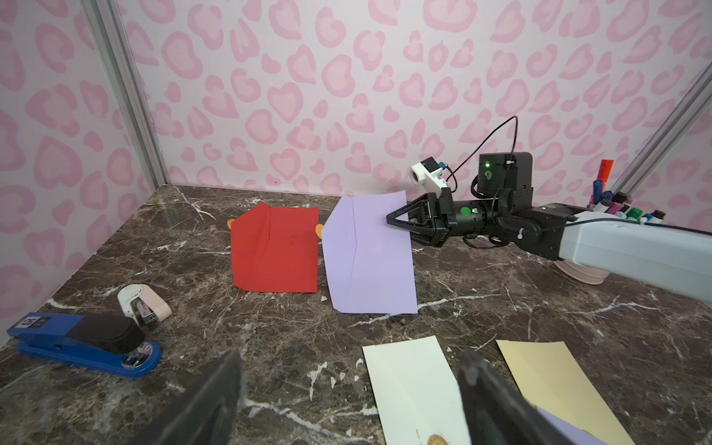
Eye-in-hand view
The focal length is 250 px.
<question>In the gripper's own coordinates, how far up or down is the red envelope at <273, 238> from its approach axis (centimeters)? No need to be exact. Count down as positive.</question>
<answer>15</answer>
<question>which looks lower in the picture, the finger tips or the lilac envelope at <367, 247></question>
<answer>the finger tips</answer>
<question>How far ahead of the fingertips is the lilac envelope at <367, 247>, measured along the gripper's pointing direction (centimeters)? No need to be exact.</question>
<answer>29</answer>
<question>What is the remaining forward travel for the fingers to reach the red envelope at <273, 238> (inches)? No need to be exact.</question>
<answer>13</answer>
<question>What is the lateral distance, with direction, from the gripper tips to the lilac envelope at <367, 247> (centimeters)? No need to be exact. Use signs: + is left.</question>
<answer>-3</answer>
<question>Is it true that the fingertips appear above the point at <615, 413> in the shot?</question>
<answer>yes</answer>
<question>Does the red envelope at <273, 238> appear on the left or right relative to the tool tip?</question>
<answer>left</answer>
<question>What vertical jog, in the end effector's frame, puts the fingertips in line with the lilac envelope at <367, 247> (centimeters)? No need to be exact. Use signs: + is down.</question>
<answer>13</answer>
